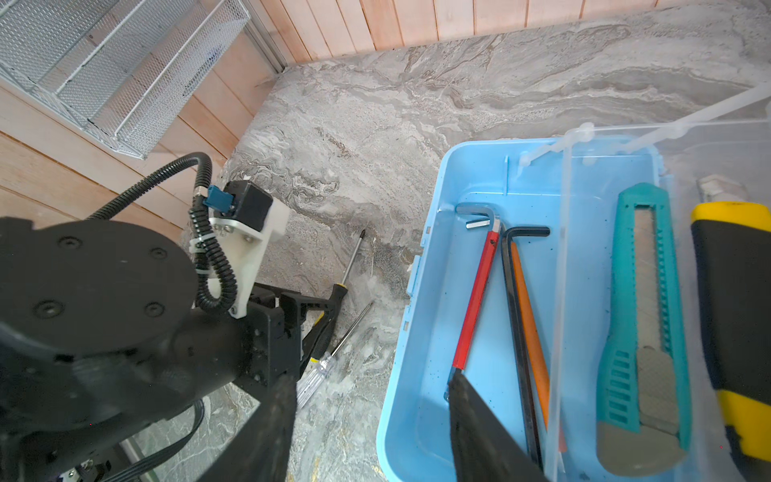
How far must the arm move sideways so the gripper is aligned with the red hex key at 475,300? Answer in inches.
4.1 inches to the right
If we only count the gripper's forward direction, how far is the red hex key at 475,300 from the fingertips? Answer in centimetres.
13.8 centimetres
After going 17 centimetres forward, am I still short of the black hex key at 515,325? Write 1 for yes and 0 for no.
0
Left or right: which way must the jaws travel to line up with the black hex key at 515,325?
right
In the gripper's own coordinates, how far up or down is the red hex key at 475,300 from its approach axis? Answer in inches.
3.0 inches down
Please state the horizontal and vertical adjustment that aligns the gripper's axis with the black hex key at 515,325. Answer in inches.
5.2 inches to the right / 3.3 inches down
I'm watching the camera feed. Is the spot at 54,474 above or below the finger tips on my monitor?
below
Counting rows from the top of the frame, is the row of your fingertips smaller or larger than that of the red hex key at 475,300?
larger
